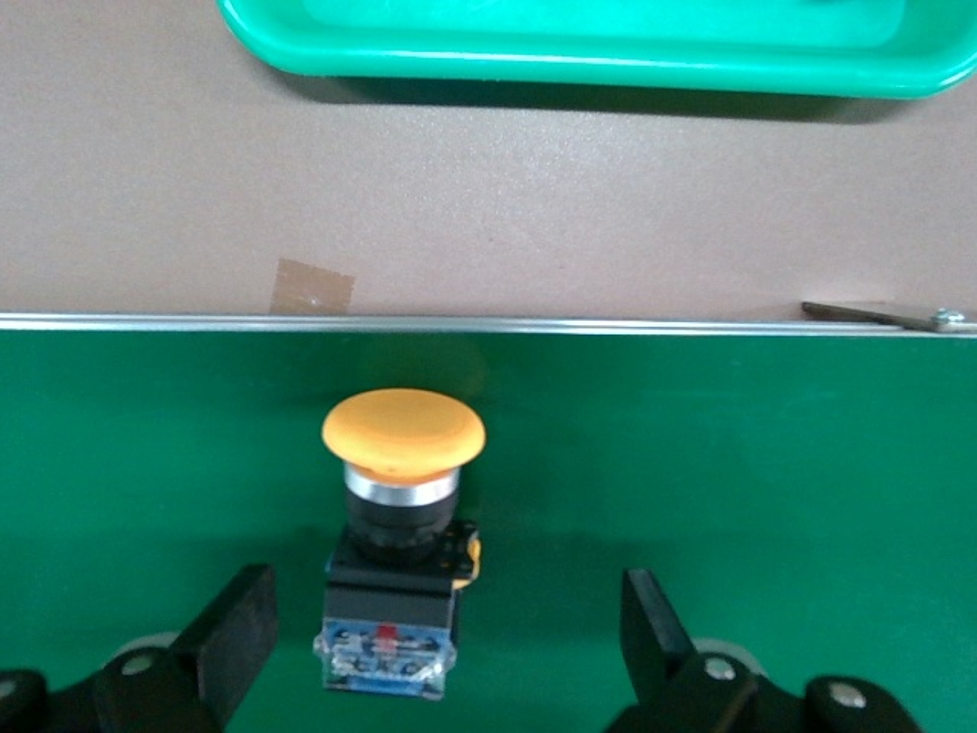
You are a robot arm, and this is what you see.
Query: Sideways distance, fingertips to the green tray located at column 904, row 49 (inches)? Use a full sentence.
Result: The lateral move that lines the hand up with the green tray located at column 904, row 49 is 6 inches right.
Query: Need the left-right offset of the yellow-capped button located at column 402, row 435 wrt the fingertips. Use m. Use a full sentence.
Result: For the fingers to line up with the yellow-capped button located at column 402, row 435, the hand should shift 0.01 meters left.
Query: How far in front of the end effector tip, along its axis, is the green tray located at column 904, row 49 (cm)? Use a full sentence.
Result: Ignoring sideways offset, the green tray located at column 904, row 49 is ahead of the fingertips along the gripper's axis by 5 centimeters.
